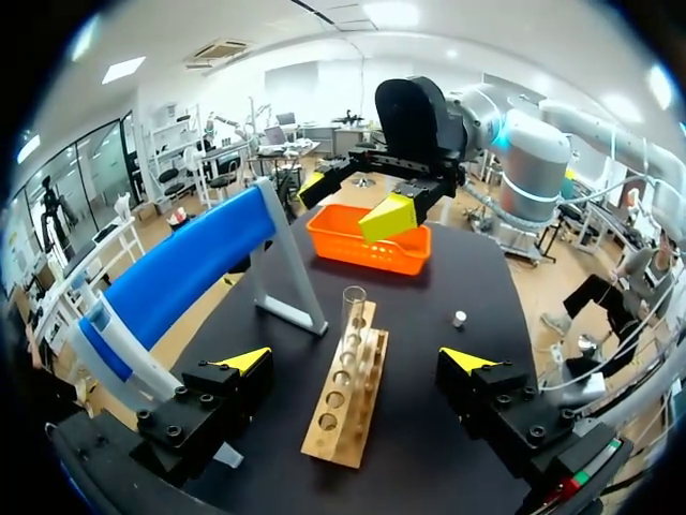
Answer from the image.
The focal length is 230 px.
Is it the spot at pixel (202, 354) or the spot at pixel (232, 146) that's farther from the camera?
spot at pixel (232, 146)

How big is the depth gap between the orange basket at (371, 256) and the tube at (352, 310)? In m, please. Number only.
0.316

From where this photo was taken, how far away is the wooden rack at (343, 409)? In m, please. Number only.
0.225

